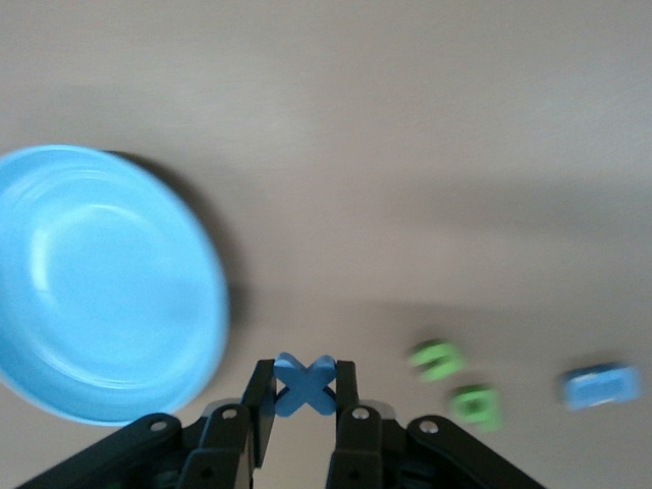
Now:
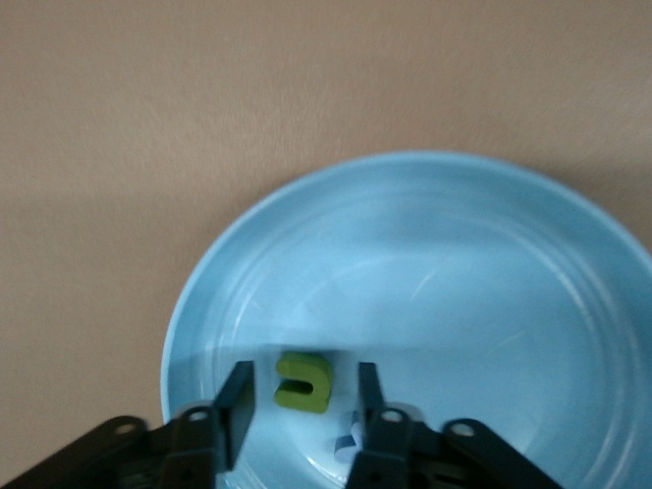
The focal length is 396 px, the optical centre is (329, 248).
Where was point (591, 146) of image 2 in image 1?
[192, 151]
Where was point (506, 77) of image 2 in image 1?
[145, 105]
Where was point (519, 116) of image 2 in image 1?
[153, 129]
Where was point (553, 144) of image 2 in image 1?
[172, 147]
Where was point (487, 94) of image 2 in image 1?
[135, 113]
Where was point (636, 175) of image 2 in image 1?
[217, 171]
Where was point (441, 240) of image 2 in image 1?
[107, 197]
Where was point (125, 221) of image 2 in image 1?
out of view
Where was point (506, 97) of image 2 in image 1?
[146, 116]
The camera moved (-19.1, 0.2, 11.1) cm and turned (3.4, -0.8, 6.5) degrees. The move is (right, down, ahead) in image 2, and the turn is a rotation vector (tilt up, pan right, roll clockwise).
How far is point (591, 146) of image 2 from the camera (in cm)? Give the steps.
Same point in image 1: (192, 151)
Lens distortion: small
Without the rotation = (192, 151) rotated by (-3.4, 0.8, -6.5) degrees = (191, 191)
Shift in x = 191 - 591 = -400 px
Pixels from centre = 191 - 329 = -138 px
Depth = (focal length * move right - pixels from centre * move ahead) / shift = (396 * (-19.1) - (-138) * 11.1) / (-400) = (-7563.6 - (-1531.8)) / (-400) = -6031.8 / (-400) = 15.1 cm
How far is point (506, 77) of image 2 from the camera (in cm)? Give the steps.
Same point in image 1: (145, 105)
Lens distortion: small
Without the rotation = (145, 105) rotated by (-3.4, 0.8, -6.5) degrees = (142, 153)
Shift in x = 142 - 506 = -364 px
Pixels from centre = 142 - 329 = -187 px
Depth = (focal length * move right - pixels from centre * move ahead) / shift = (396 * (-19.1) - (-187) * 11.1) / (-364) = (-7563.6 - (-2075.7)) / (-364) = -5487.9 / (-364) = 15.1 cm
